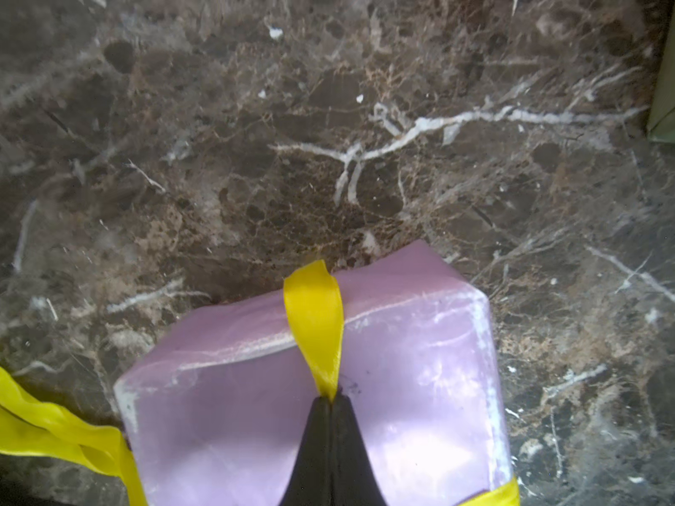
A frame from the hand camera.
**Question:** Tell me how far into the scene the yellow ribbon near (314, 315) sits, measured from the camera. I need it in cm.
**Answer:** 9.3 cm

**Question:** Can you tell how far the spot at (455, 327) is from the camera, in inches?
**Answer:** 3.7 in

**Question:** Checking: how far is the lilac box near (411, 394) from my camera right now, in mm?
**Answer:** 95 mm

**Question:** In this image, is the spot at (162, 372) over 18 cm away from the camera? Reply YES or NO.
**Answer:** NO

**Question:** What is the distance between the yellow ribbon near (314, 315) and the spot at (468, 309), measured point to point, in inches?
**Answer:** 2.0 in

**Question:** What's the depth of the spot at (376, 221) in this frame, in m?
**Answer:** 0.168 m

